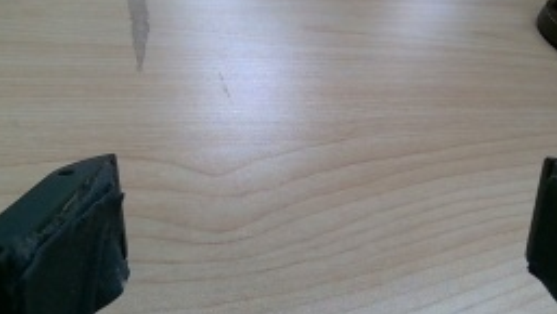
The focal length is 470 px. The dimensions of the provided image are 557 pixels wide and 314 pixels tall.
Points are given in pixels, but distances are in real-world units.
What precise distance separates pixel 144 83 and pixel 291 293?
0.372 feet

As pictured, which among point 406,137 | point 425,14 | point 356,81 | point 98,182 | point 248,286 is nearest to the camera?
point 98,182

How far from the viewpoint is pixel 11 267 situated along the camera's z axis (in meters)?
0.061

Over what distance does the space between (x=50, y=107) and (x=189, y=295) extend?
98 millimetres

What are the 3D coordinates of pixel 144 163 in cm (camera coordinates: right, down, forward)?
(-4.8, 0.2, 16.8)

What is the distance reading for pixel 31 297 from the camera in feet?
0.208

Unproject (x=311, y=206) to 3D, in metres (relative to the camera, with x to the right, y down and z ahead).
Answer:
(0.012, 0.018, 0.166)

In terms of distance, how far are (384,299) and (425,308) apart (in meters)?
0.013

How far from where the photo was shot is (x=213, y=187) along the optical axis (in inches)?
6.51

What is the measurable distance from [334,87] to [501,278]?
112 millimetres

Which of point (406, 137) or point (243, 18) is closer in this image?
point (406, 137)

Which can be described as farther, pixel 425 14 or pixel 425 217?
pixel 425 14

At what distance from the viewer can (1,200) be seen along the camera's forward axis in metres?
0.146

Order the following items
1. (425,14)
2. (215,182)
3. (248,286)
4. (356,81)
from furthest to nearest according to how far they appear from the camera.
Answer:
(425,14), (356,81), (215,182), (248,286)

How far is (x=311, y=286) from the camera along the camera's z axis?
142mm

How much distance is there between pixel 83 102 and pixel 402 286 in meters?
0.137

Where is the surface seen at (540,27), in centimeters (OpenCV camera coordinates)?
(18.0, -8.9, 32.3)

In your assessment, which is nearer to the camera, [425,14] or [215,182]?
[215,182]

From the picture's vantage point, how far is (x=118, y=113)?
18.5 centimetres

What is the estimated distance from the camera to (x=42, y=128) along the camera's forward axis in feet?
0.565

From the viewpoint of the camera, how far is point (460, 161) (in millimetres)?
201

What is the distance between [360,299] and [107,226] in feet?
0.282

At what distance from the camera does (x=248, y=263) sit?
145 millimetres
